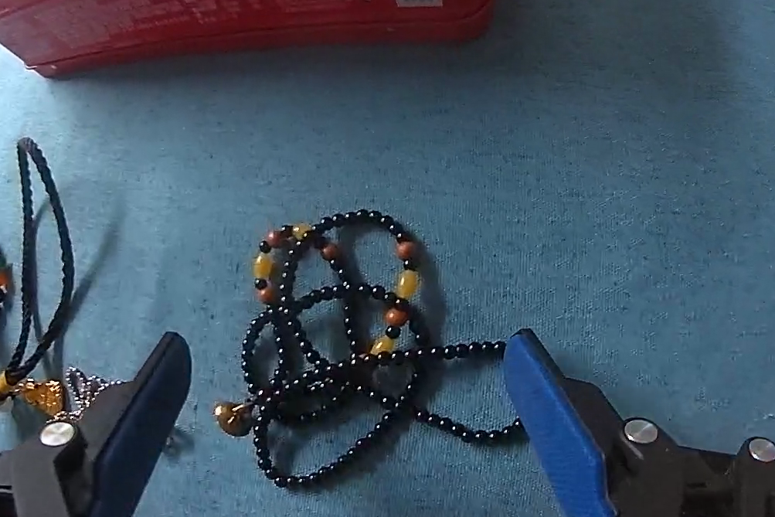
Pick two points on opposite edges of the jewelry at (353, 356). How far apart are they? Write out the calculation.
Real span: about 6.9 cm
Endpoints: (322, 218), (374, 444)
Span in pixels = sqrt((374 - 322)^2 + (444 - 218)^2) = 232 px
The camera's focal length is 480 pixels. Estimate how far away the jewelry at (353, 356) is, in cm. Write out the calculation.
Distance = focal length * real span / span in pixels = 480 * 6.9 / 232 = 14.3 cm
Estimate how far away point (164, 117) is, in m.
0.183
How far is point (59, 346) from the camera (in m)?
0.165
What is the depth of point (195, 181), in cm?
16.7
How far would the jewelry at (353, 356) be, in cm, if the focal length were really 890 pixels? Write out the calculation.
Distance = focal length * real span / span in pixels = 890 * 6.9 / 232 = 26.5 cm
